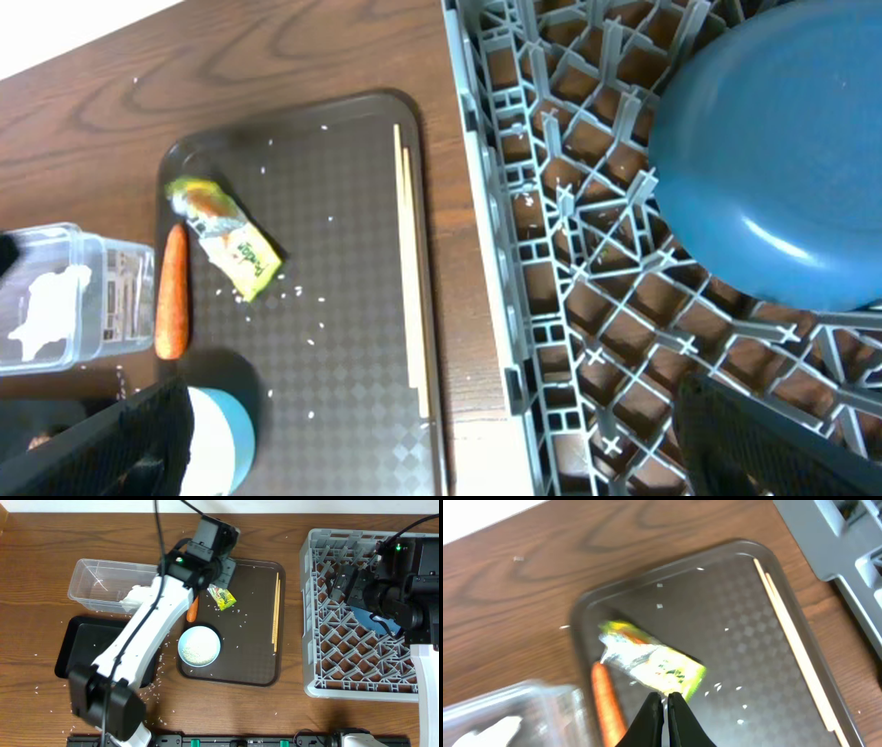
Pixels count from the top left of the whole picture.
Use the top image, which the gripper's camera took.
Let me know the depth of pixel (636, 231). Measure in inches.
approx. 14.2 inches

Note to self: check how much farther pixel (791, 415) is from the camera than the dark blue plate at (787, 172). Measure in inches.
approx. 2.4 inches

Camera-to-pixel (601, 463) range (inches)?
approx. 14.0 inches

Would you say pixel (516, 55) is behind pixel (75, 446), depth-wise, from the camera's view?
yes

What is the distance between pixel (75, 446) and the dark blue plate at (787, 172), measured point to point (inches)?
approx. 12.7 inches

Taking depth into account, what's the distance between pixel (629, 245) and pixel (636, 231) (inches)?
approx. 0.6 inches

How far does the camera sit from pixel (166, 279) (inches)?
approx. 18.6 inches

